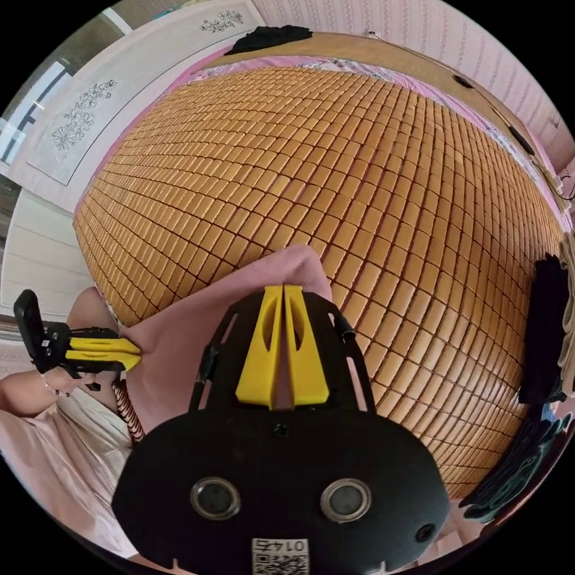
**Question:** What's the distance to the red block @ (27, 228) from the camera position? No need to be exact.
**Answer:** The camera can't see the red block from here.

**Question:** Does this frame include the bamboo mat? Answer yes or no.
**Answer:** yes

**Question:** What's the camera's distance to the spot at (132, 295)? No need to be exact.
**Answer:** I'd say 0.29 m.

**Question:** What depth would a depth sensor at the camera report for the spot at (398, 335)? No need to be exact.
**Answer:** I'd say 0.21 m.

